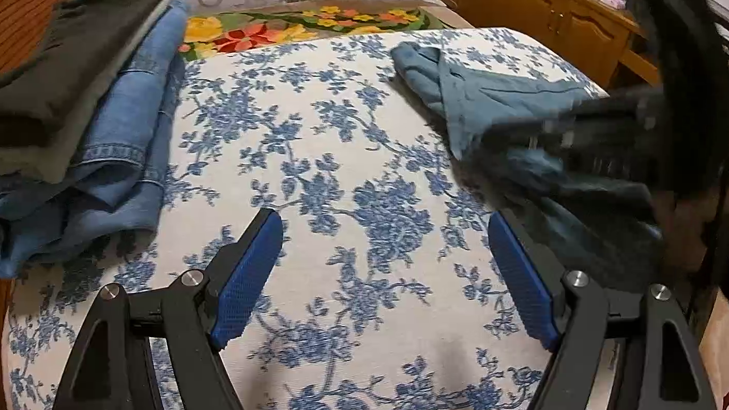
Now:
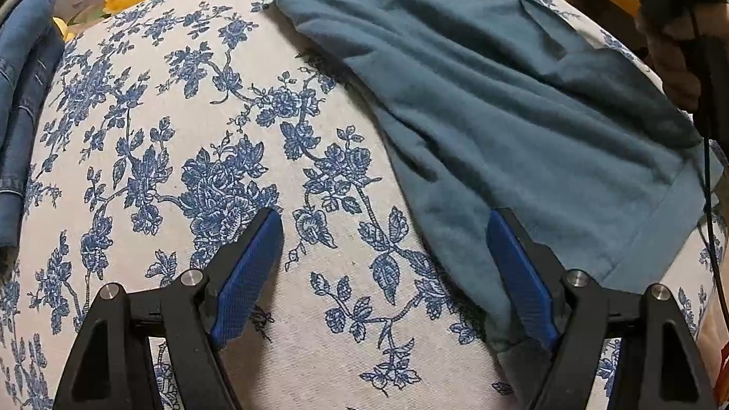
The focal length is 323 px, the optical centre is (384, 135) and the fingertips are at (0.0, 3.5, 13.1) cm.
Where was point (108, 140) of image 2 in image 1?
[270, 161]
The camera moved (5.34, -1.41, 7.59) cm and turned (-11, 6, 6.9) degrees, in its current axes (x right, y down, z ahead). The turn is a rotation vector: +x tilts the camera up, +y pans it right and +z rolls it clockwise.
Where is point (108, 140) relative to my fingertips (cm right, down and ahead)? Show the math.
Same point in image 1: (270, 161)
Lens distortion: too large to triangulate
Depth by eye ≈ 13.1 cm
Right of the camera ≈ -15.5 cm
Down from the camera ≈ 0.3 cm
From the fingertips = (right, down, depth) − fingertips = (-15.5, 0.3, 13.1) − (0.0, 3.5, 13.1) = (-15.5, -3.2, 0.0) cm
Between the fingers? no
